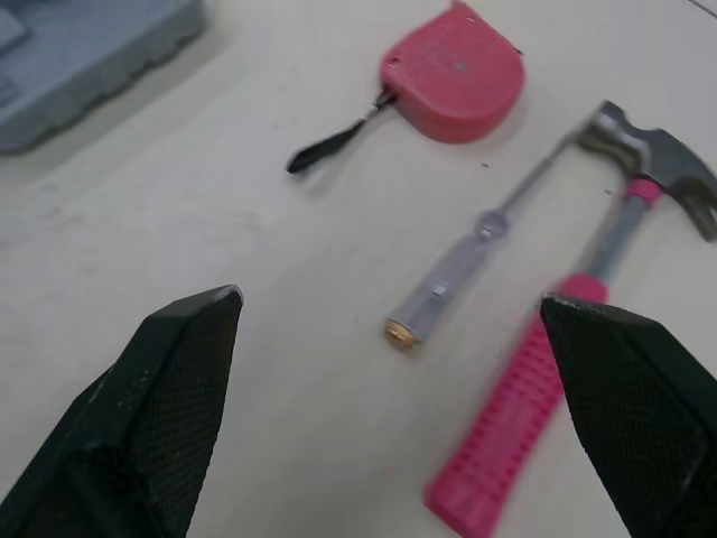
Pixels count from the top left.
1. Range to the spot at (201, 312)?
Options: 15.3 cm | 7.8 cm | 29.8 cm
7.8 cm
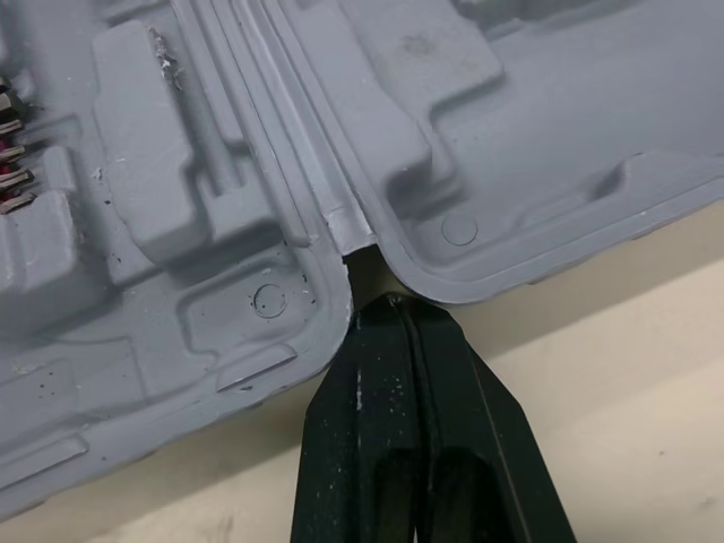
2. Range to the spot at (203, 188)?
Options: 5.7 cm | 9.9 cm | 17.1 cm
9.9 cm
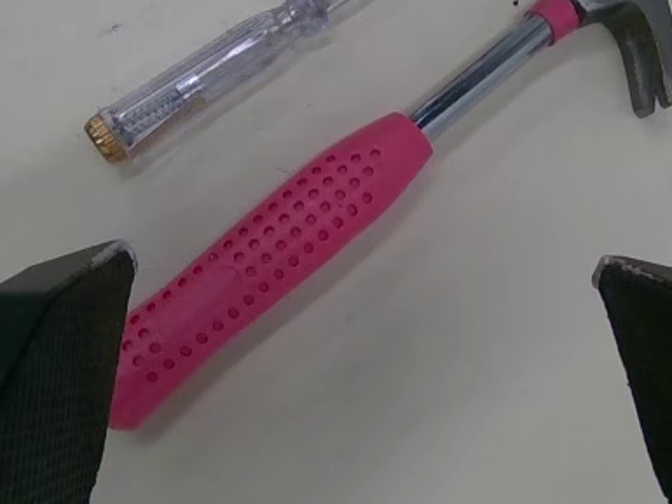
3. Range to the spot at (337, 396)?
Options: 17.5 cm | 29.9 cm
17.5 cm
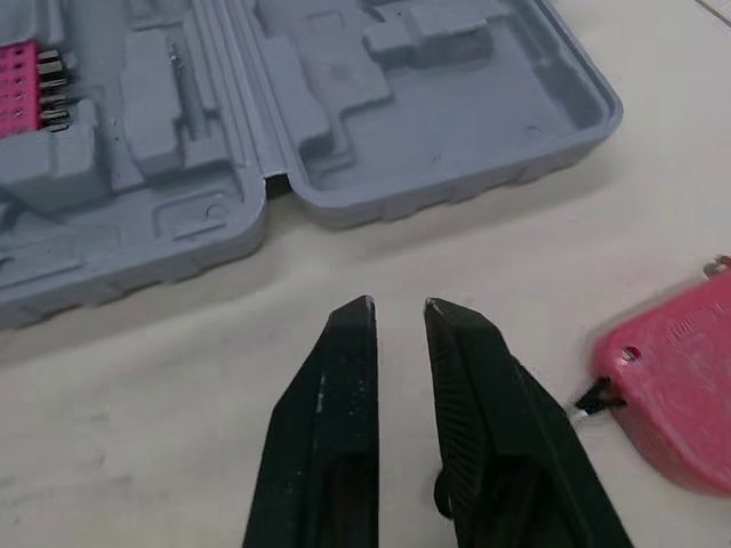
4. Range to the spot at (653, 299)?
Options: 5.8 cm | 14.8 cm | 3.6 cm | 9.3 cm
14.8 cm
